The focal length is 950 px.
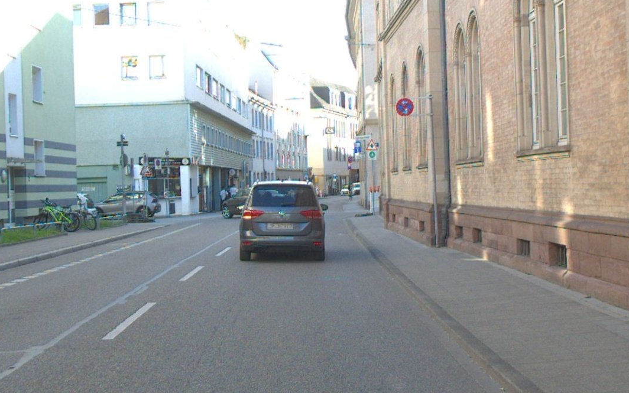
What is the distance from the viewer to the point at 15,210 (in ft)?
115

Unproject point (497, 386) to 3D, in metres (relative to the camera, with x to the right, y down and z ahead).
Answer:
(1.38, 1.37, 7.27)

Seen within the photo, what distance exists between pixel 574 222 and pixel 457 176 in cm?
862

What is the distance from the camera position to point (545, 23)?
13.8m

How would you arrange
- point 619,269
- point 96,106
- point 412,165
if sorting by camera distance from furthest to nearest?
point 96,106 > point 412,165 > point 619,269

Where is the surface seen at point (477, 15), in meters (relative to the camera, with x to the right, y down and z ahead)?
(3.10, -3.27, 18.13)

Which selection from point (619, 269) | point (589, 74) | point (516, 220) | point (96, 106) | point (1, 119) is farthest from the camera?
point (96, 106)

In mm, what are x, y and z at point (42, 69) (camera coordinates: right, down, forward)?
(-10742, -4773, 37363)

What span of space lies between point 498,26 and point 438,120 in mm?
5188

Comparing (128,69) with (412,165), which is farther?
(128,69)

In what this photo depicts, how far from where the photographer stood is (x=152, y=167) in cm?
5631

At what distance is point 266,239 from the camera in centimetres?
1872

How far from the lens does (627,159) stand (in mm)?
10642

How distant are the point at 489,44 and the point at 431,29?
4.57m

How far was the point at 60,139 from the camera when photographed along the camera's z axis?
39559mm

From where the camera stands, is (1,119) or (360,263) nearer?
(360,263)

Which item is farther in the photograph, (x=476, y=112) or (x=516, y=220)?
(x=476, y=112)

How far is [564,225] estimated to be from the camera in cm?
1284

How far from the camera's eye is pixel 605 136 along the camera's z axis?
37.2 feet

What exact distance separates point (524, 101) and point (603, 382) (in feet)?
29.0

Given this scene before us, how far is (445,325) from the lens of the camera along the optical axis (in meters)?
10.4

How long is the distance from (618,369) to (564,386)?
64 cm

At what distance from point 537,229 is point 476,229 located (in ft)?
15.2
